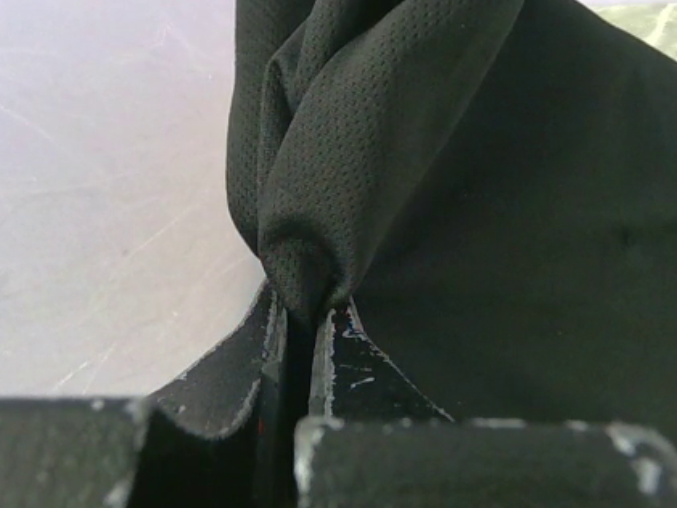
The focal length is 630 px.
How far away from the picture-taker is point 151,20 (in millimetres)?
321

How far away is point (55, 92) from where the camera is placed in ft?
0.966

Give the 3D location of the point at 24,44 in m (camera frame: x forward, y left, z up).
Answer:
(0.280, 0.143, 0.096)

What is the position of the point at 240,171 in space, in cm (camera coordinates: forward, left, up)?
(12.8, 2.0, 1.7)

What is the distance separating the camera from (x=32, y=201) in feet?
0.978

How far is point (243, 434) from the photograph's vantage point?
63 millimetres

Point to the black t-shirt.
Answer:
(600, 230)

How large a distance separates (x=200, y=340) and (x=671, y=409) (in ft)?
0.833

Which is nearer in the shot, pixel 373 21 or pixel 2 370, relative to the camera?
pixel 373 21

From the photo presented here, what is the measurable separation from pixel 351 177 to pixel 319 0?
35mm

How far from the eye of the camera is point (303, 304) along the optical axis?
0.119m

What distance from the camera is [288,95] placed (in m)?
0.122

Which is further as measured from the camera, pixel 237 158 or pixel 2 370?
pixel 2 370

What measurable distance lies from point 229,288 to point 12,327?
128 millimetres

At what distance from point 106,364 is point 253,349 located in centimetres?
27.2

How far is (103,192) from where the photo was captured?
1.055ft

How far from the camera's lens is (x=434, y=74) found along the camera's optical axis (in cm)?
12.4

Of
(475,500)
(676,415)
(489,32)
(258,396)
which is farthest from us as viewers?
(676,415)
